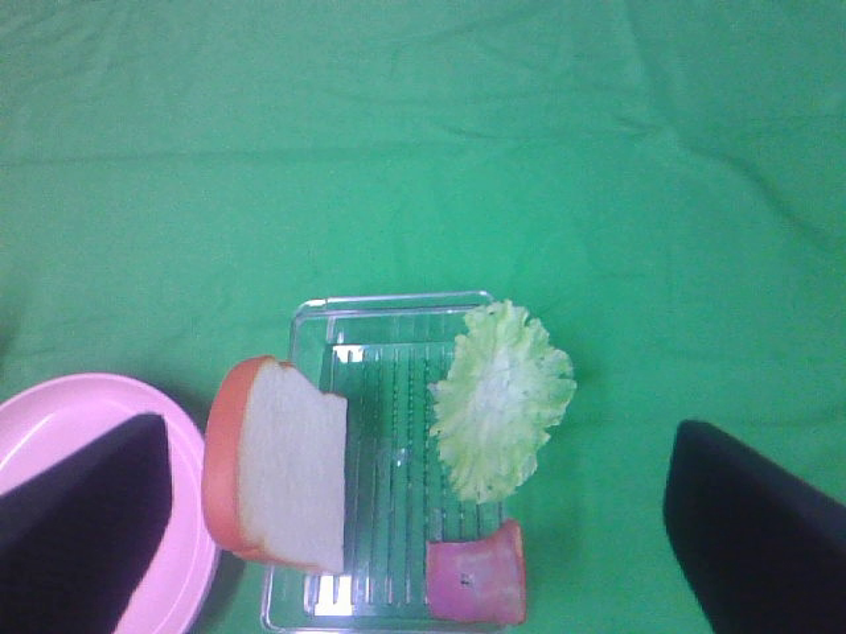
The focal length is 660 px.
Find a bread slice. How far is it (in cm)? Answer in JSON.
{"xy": [274, 429], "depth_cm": 33.7}
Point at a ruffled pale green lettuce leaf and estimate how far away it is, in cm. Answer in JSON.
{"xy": [506, 388], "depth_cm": 37.6}
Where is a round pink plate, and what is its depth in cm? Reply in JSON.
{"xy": [60, 415], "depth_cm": 46.4}
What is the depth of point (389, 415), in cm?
44.2
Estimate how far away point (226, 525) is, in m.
0.295
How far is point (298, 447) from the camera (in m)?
0.362
